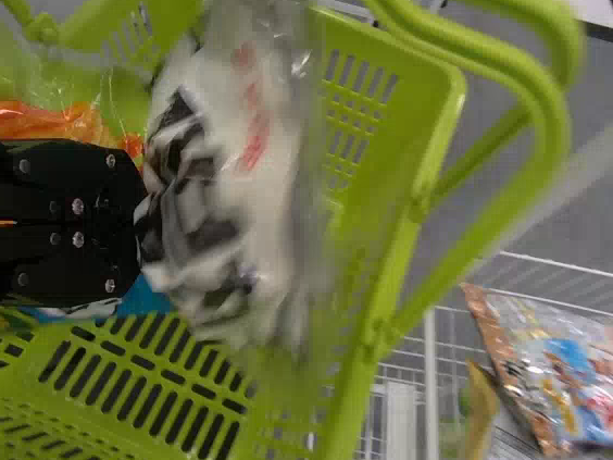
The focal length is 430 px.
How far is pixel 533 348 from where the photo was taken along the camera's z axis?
35.9 centimetres

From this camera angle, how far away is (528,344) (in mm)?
363

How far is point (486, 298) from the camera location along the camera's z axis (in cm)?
41.6

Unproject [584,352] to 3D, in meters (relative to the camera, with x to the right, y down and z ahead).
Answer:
(0.228, 0.101, 0.357)

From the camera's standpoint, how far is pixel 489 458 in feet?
1.085

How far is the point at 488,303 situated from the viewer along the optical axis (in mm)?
408

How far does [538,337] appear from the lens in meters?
0.368

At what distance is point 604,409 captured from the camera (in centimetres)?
32.0

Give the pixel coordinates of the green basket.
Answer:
(433, 103)

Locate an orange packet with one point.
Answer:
[59,121]

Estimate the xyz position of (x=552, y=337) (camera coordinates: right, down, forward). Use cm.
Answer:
(20.9, 9.2, 36.8)

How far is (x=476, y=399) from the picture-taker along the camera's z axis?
0.378 metres
